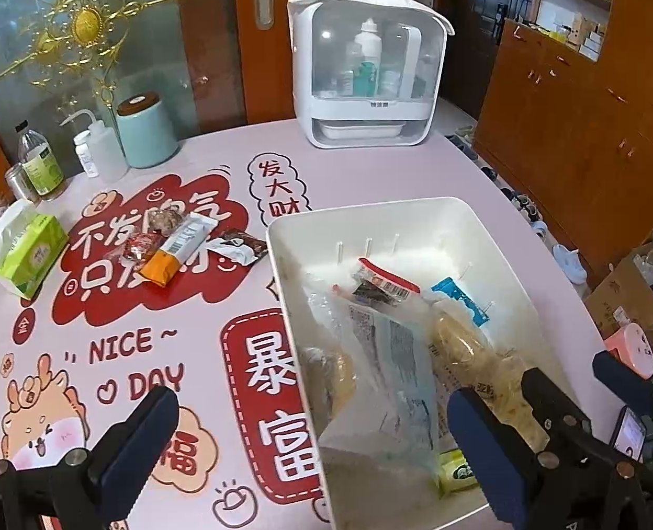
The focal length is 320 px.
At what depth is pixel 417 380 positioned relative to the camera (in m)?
0.242

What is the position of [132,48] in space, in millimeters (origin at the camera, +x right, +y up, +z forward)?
(-376, 452, 450)

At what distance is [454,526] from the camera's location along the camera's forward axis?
216 millimetres

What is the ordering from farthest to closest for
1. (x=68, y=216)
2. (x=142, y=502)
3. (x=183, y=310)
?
1. (x=68, y=216)
2. (x=183, y=310)
3. (x=142, y=502)

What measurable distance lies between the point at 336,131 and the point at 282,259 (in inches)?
12.31

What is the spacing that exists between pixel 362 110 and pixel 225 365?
0.454m

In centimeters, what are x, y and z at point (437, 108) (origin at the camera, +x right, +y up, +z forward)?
(100.4, 142.9, 255.5)

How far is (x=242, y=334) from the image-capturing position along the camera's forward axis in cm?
34.0

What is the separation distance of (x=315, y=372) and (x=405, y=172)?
421 millimetres

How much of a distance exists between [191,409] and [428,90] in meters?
0.620

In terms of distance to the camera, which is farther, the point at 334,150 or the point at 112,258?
the point at 334,150

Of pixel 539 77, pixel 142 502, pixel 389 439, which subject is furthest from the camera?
pixel 539 77

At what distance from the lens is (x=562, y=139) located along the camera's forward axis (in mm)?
1340

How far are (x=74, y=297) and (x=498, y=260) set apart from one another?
1.810ft

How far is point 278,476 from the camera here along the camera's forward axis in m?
0.247

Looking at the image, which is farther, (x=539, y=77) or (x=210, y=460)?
(x=539, y=77)

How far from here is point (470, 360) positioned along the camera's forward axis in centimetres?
28.1

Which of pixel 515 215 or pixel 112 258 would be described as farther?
pixel 515 215

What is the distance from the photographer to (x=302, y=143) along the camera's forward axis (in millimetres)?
598

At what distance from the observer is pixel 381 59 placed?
0.482m

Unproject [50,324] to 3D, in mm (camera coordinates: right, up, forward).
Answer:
(-387, -72, 324)

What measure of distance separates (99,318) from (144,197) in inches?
9.57

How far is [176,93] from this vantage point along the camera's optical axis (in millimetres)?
582
